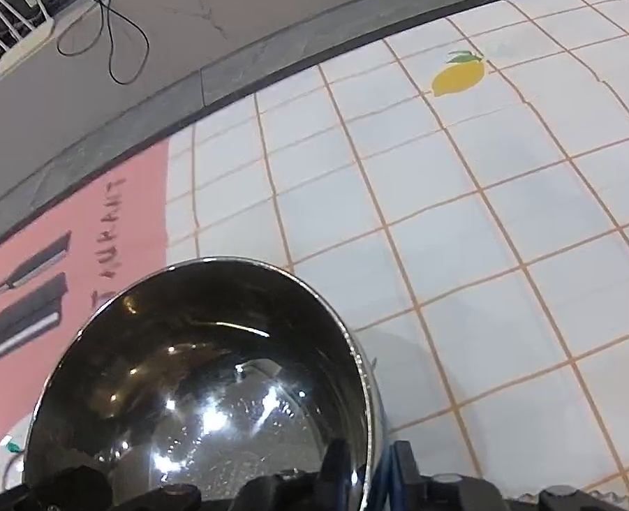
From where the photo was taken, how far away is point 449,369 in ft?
0.596

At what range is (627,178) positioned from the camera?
20.0 centimetres

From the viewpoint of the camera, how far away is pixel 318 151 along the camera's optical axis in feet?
0.904

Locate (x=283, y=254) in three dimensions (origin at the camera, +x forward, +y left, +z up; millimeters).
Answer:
(242, 14, 1)

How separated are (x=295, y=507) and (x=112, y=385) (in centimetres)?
10.2

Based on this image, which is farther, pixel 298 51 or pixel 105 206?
pixel 298 51

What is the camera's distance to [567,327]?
0.174 m

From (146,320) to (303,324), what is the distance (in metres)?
0.055

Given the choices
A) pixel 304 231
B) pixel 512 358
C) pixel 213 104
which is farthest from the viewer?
pixel 213 104

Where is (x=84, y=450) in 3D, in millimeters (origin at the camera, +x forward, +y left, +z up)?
(156, 79, -62)

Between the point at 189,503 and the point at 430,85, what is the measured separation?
0.835 ft

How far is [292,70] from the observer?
107.5 cm

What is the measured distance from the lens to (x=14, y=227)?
1199 millimetres

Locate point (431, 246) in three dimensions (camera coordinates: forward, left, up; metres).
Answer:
(0.215, -0.048, 0.004)

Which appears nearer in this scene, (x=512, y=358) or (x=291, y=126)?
(x=512, y=358)

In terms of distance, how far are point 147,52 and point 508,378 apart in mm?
1212

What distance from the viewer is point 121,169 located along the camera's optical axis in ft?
1.125

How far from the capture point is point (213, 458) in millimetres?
164

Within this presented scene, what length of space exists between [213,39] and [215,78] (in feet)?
0.334

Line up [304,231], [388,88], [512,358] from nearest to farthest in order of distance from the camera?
[512,358]
[304,231]
[388,88]

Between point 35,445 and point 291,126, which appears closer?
point 35,445

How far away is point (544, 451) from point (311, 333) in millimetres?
87

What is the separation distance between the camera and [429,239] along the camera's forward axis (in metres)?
0.218
